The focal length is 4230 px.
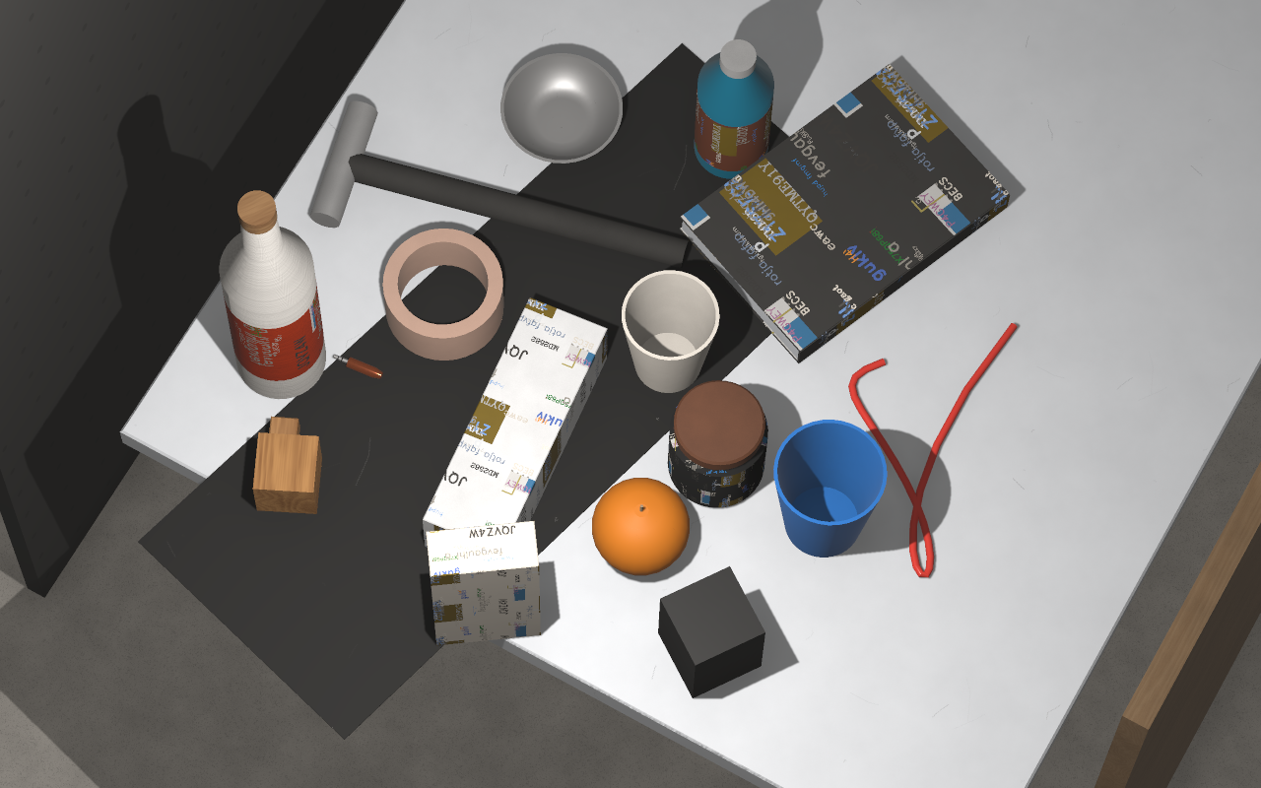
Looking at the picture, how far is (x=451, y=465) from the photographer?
3472 mm

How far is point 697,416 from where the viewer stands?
3458 mm

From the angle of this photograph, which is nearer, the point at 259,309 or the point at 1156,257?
the point at 259,309

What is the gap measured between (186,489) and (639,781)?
1.764ft

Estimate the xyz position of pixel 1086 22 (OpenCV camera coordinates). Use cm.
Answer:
(39.9, -32.6, 370.9)

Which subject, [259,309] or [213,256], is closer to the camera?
[259,309]

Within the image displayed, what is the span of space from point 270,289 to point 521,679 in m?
0.836

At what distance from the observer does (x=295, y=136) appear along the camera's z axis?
415.5cm

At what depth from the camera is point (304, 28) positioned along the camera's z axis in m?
4.013

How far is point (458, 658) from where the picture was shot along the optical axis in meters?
4.114

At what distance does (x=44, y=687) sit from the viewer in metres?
4.097

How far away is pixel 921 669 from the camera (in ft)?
11.417

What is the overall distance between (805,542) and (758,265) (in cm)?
25.6

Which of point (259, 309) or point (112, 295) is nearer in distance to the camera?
point (259, 309)

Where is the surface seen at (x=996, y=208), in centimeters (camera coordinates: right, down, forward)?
(31.3, -15.9, 361.9)

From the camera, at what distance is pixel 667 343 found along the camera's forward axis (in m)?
3.582

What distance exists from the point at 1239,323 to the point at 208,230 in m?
1.026
